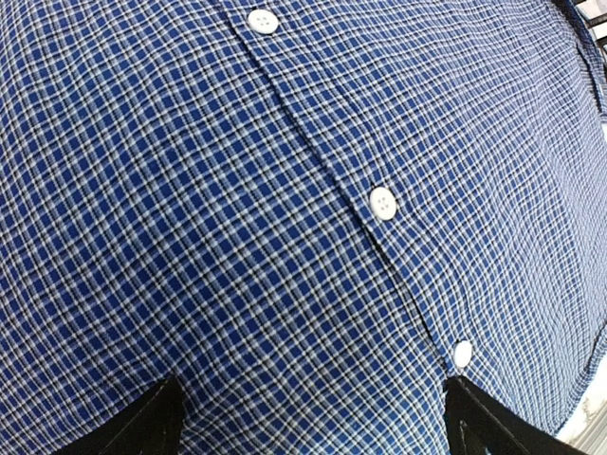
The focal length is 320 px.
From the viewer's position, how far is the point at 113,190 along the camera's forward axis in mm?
94

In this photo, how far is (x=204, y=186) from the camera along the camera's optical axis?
10.3 cm

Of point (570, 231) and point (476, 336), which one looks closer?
point (476, 336)

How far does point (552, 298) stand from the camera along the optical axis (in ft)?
0.513

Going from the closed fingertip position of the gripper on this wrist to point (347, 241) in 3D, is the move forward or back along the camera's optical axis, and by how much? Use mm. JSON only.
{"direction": "forward", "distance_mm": 21}

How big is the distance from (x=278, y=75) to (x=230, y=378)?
0.371 ft

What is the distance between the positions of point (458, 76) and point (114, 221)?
17.5cm

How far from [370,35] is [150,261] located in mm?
135

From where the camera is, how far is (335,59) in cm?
12.3

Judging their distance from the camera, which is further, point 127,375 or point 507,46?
point 507,46

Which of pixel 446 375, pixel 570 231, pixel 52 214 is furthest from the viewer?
pixel 570 231

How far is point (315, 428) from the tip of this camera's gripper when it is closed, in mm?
21

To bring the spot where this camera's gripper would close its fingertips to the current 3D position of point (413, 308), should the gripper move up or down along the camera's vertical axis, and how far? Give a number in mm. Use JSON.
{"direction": "up", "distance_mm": 24}

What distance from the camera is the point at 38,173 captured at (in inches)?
3.20

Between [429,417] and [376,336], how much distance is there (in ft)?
0.164

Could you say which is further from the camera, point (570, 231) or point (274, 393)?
point (570, 231)

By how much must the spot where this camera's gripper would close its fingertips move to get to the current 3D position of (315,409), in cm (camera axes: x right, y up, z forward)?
(0.1, -1.0, 1.1)

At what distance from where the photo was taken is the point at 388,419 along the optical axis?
0.365 ft

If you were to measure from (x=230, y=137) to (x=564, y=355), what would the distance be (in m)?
0.240

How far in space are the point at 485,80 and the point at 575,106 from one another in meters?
0.124

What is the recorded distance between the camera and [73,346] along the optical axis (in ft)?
0.273

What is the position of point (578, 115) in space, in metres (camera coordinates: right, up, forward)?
(0.223, 0.099, 0.189)

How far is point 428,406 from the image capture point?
0.387ft

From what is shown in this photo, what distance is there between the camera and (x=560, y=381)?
15.8 centimetres

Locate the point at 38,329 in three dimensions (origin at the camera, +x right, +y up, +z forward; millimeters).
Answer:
(-91, -32, 78)

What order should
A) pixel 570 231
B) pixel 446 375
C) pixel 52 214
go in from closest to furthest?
1. pixel 52 214
2. pixel 446 375
3. pixel 570 231

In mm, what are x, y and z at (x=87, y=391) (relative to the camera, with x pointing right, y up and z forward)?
(-76, -54, 83)
